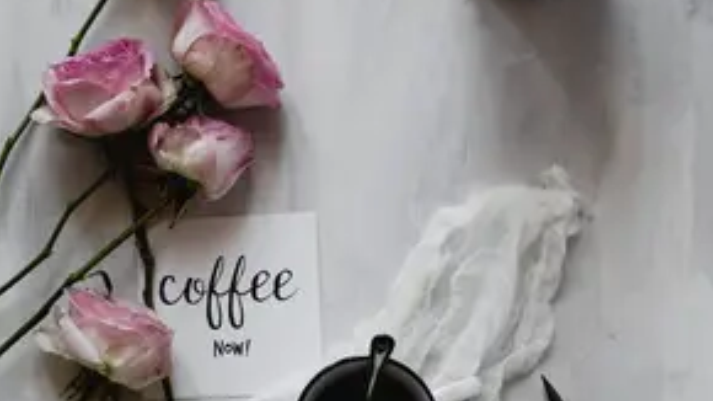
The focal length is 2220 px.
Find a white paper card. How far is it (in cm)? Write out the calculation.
Position in the image: (239, 301)
Edges: (224, 394), (254, 217)
Span in the image = √((254 - 224)² + (394 - 217)²) = 180 px
Actual span ≈ 10.3 cm
Depth = focal length · actual span / span in the image = 2220 · 10.3 / 180 = 127.0 cm
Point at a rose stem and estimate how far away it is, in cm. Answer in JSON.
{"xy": [165, 382], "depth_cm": 125.4}
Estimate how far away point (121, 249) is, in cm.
127.8
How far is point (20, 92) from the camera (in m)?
1.297
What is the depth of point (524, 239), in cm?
127.4
